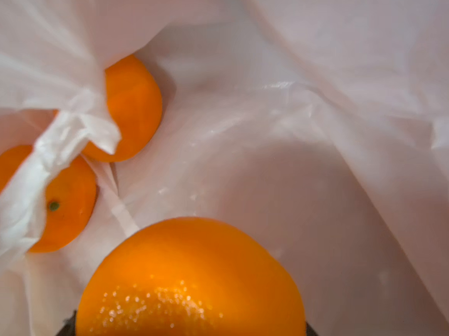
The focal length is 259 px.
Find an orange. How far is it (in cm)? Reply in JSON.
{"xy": [186, 273], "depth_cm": 6.7}
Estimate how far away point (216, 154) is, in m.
0.179
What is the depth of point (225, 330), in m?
0.061
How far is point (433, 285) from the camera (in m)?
0.120
